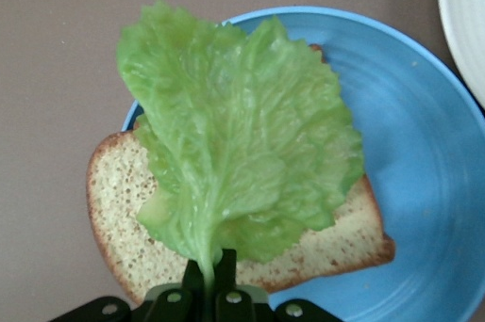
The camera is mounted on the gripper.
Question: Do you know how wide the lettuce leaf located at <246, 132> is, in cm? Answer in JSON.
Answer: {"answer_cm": 8.3}

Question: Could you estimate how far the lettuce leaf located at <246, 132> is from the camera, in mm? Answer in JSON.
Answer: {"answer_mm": 131}

